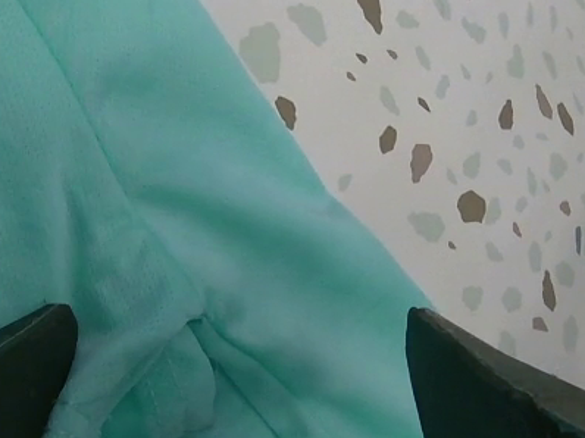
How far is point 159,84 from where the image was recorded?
161mm

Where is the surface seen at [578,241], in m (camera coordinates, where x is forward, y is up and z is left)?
(0.323, -0.013, -0.159)

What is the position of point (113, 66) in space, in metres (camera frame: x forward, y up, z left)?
(0.155, 0.042, 0.049)

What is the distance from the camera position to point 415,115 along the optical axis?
0.832 ft

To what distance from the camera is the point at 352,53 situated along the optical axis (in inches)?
9.25

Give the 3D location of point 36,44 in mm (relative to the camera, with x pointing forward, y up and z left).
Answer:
(146, 45, 67)

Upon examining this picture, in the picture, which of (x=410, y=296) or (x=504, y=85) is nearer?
(x=410, y=296)

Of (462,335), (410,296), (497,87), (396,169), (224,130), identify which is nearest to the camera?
(462,335)

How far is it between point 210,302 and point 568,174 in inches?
9.71

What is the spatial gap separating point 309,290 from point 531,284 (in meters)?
0.16

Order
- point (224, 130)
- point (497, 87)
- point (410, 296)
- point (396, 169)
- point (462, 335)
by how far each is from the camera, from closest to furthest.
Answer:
point (462, 335) → point (224, 130) → point (410, 296) → point (396, 169) → point (497, 87)

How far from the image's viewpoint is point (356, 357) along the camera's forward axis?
18.6cm

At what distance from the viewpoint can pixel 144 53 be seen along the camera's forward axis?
159 mm

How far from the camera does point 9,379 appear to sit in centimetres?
10.8

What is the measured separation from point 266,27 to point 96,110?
83mm

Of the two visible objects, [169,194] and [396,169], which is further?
[396,169]

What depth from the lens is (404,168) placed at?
0.799 ft

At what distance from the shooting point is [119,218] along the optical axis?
15.0 centimetres

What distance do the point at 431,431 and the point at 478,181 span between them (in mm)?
170

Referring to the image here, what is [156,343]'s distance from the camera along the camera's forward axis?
153 mm

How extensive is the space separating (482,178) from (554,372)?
10.5 cm

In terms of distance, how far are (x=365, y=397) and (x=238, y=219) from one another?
2.82 inches
